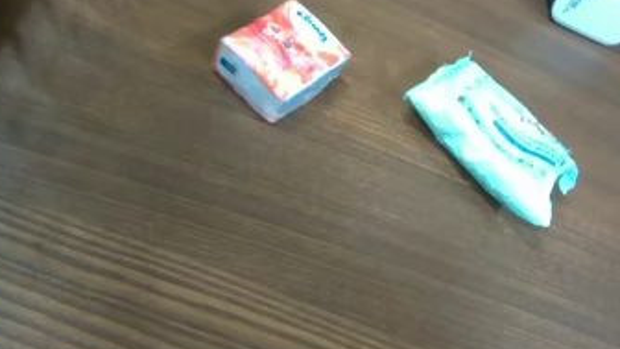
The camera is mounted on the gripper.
Prompt: Tell me the distance from the viewpoint to the point at 170,340.
A. 13 cm
B. 57 cm
C. 6 cm
D. 27 cm
Response: D

Prompt: need distance the point at 615,204 to the point at 222,126
A. 31 cm
B. 18 cm
Response: A

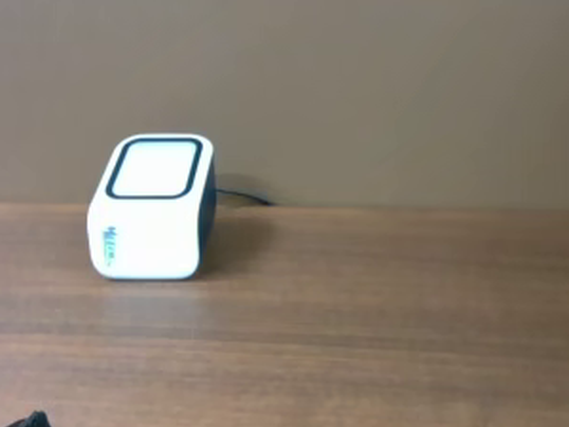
Prompt: Tell me the distance from the viewpoint to the point at 61,230.
A. 28 cm
B. 13 cm
C. 61 cm
Response: C

Prompt: need distance the point at 105,376 to the point at 336,266
A. 20 cm
B. 12 cm
Response: A

